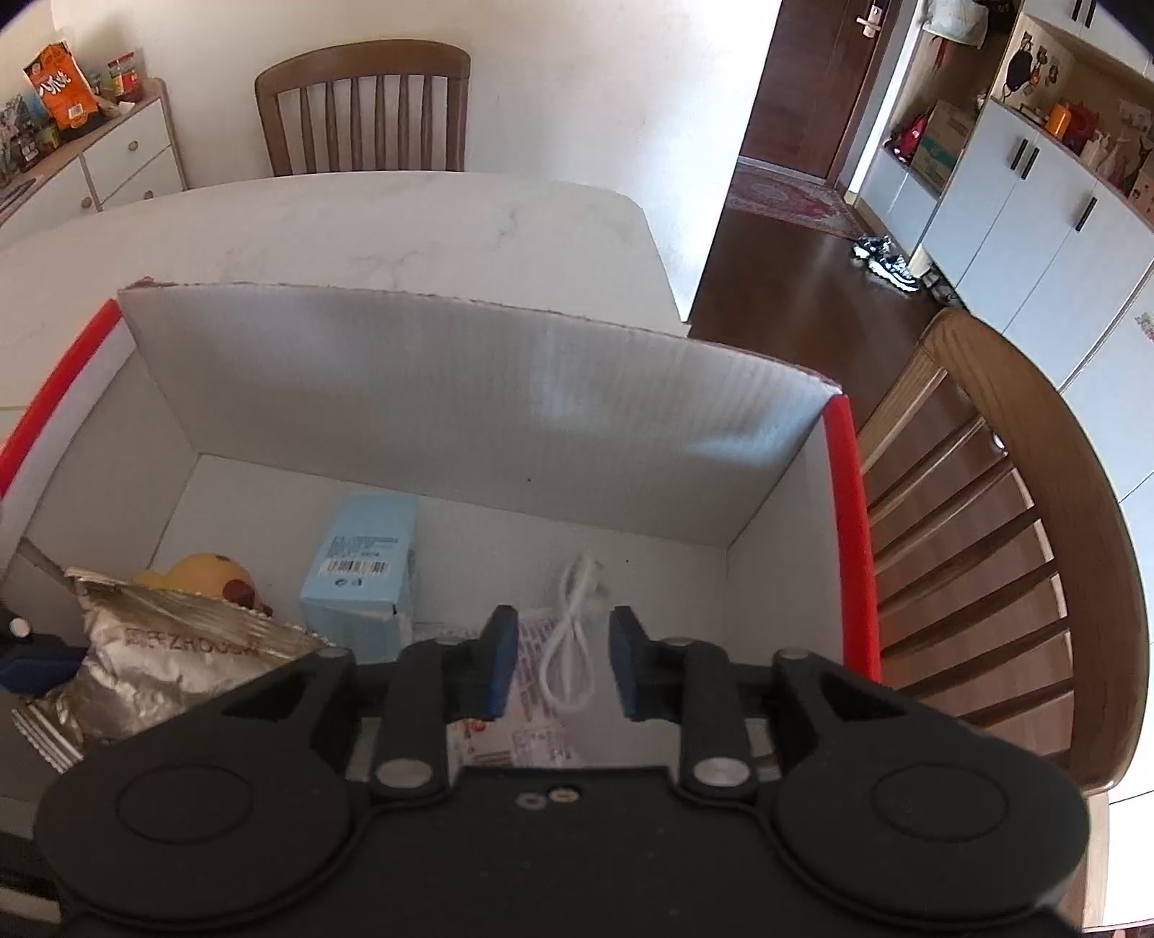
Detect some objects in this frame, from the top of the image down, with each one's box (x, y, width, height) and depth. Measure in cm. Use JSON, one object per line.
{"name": "wooden chair", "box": [255, 39, 215, 137], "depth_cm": 72.3}
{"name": "white cabinet", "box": [859, 149, 79, 106], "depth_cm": 182.0}
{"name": "red rug", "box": [726, 163, 139, 77], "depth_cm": 210.6}
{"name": "pair of shoes", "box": [852, 236, 40, 25], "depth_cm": 187.0}
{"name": "pair of shoes", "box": [868, 253, 52, 40], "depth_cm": 179.2}
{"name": "white cardboard box", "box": [0, 284, 880, 393], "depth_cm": 20.6}
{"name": "light blue box", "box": [300, 493, 117, 171], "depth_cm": 14.9}
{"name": "white cable", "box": [538, 553, 60, 161], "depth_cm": 20.1}
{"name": "yellow toy", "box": [133, 553, 139, 62], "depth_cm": 16.8}
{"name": "silver foil snack bag", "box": [13, 570, 313, 202], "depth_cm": 10.9}

